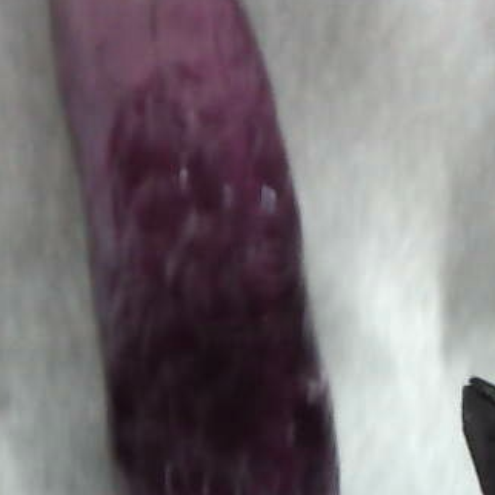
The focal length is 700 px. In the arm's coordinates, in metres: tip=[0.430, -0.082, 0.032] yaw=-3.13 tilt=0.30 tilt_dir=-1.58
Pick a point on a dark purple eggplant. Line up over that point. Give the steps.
Dark purple eggplant: at (205, 357)
Going straight down, the gripper lands at: (229, 405)
Offset right in the picture ≈ -0.004 m
Offset up in the picture ≈ 0.013 m
Picture right, in the arm's axes = (cos(yaw), sin(yaw)) = (cos(-3.13), sin(-3.13)) = (-1.000, -0.012)
Picture up, in the arm's axes = (-sin(yaw), cos(yaw)) = (0.012, -1.000)
Move = offset right · picture right + offset up · picture up = -0.004 · (-1.000, -0.012) + 0.013 · (0.012, -1.000) = (0.004, -0.013) m
Target = tip + move = (0.430, -0.082) + (0.004, -0.013) = (0.434, -0.095) m
Distance to move = √(0.004² + (-0.013)²) = 0.014 m
Already lined up (within 0.02 m)? 0.014 < 0.02, so yes
